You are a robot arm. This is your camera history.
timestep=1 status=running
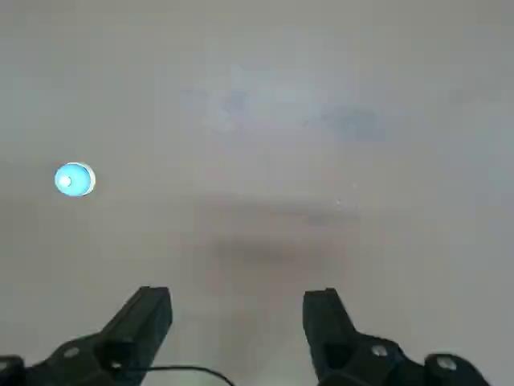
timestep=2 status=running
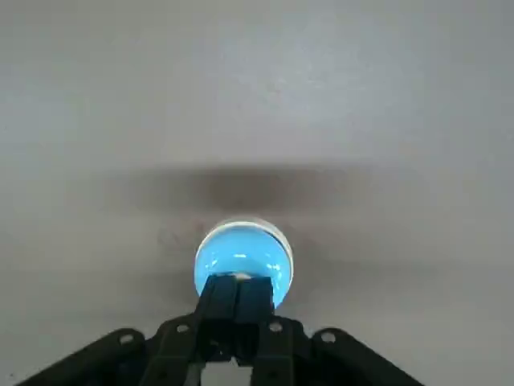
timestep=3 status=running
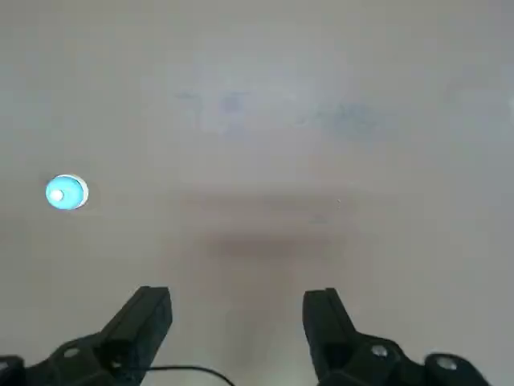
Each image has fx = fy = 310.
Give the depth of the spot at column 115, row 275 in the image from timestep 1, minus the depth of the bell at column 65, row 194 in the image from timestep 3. 8.6 centimetres
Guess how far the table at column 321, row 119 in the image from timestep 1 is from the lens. 55.9 centimetres
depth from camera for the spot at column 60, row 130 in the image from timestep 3 54.2 centimetres
